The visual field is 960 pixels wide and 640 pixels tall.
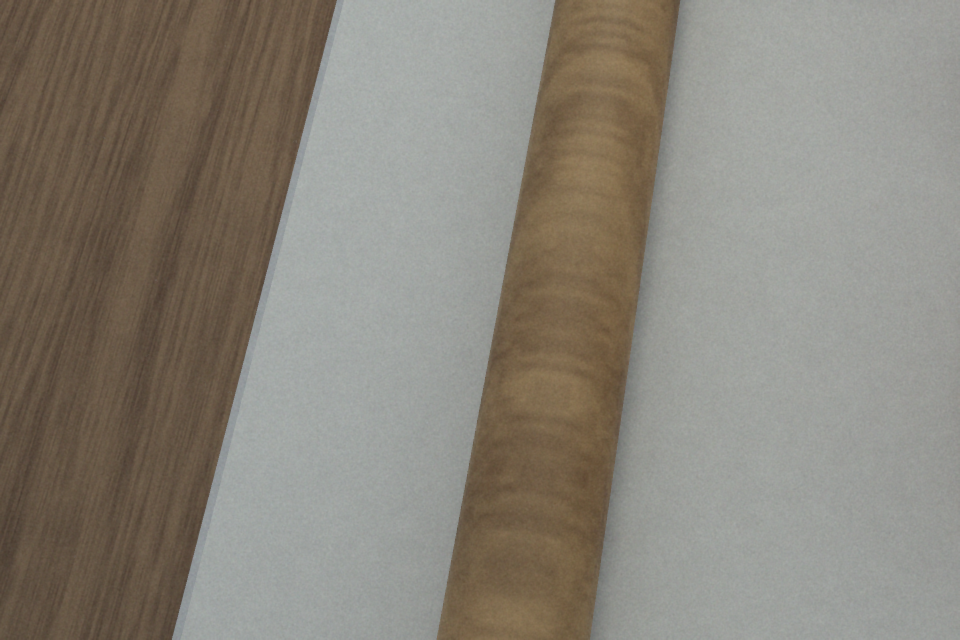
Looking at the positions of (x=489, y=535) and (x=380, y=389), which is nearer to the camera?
(x=489, y=535)

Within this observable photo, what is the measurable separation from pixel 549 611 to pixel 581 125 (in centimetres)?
9.3

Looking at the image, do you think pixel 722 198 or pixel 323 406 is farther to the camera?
pixel 722 198

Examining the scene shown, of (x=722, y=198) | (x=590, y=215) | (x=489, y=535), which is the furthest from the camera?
(x=722, y=198)

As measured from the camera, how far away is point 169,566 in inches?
47.72

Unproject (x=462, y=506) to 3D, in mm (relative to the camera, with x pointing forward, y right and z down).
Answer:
(278, -3, 32)

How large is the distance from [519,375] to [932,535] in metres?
0.080

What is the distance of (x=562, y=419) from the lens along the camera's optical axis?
0.899 ft

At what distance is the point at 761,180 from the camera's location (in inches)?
12.82

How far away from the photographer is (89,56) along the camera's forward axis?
4.689ft

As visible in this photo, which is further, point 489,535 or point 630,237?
point 630,237

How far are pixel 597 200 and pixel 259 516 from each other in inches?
3.29

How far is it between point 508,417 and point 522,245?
36mm

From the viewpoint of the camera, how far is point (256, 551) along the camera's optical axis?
11.44 inches

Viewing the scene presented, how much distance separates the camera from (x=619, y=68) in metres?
0.307

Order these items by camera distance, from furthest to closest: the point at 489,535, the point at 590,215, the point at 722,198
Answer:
the point at 722,198 > the point at 590,215 > the point at 489,535

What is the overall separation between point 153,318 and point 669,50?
103.4 centimetres

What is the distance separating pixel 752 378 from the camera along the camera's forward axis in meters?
0.305

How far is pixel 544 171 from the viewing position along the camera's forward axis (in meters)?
0.300

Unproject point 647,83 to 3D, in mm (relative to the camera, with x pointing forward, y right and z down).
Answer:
(310, 32, -45)

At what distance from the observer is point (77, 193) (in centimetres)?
136.4

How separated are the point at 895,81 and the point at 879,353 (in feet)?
0.208

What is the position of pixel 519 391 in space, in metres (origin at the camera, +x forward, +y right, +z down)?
(0.278, 0.007, 0.012)
